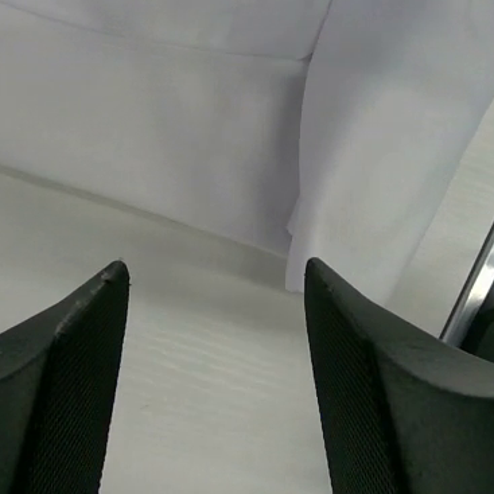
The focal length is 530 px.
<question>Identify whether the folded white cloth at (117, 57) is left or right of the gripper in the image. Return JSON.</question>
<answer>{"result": "left"}</answer>
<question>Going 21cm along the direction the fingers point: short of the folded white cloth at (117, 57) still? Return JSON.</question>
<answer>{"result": false}</answer>
